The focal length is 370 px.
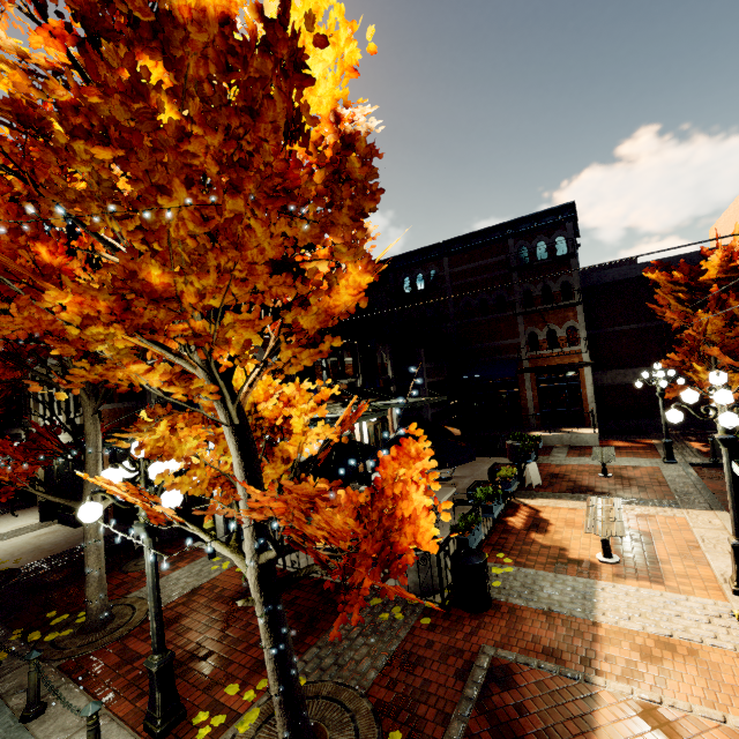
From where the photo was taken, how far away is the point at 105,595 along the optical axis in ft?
23.7

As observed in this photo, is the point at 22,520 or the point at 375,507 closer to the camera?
the point at 375,507

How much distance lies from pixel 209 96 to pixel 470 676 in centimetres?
698

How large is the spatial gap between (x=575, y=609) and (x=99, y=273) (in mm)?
8119

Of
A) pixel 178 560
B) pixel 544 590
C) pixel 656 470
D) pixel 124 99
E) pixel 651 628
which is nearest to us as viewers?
pixel 124 99

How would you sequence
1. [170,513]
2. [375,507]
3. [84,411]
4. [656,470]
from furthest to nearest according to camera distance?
[656,470], [84,411], [170,513], [375,507]

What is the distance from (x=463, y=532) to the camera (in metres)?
7.18

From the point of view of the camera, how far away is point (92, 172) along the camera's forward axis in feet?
8.65

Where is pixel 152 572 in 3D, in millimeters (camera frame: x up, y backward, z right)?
(-2661, -4852, -2843)

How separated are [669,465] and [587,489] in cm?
402

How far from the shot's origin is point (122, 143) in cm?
200

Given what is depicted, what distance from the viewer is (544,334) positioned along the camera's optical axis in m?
20.8

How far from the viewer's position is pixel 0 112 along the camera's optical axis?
3.37 metres

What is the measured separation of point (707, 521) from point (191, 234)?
12.0 meters

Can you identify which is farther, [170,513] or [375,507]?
[170,513]

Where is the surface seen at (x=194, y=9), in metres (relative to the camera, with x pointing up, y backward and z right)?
(2.06, -2.11, -1.00)

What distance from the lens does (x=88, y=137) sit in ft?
8.16

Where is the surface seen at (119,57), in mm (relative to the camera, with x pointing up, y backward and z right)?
(1508, -1784, -1207)

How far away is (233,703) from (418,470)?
14.6 feet

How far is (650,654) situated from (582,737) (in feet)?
6.17

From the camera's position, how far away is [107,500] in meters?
7.60

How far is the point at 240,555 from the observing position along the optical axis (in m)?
4.23
